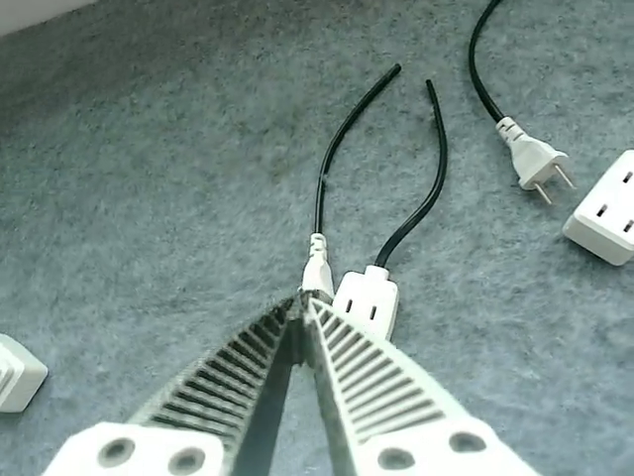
As for the spot at [535, 290] and the spot at [97, 158], the farther away is the spot at [97, 158].
The spot at [509, 176] sits 23.8 cm from the camera.
From where the picture was taken, the spot at [193, 25] is about 35.0 cm away.
Going straight from the spot at [509, 176] to the spot at [535, 290] covers 6.3 cm.
Of the two, the spot at [29, 90] and the spot at [270, 255], the farther is the spot at [29, 90].
The vector from the spot at [29, 90] to the spot at [97, 158] has a length of 11.7 cm.
In the real scene, the spot at [193, 25] and the spot at [270, 255] are separated by 21.1 cm, point to point.
